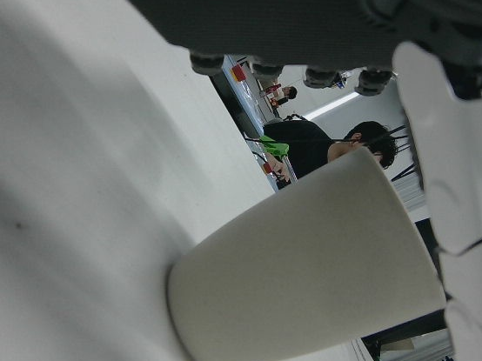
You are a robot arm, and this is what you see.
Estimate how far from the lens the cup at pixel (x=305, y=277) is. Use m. 0.151 m
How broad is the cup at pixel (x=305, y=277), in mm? 65 mm
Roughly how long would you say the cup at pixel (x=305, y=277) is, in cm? 10.6 cm
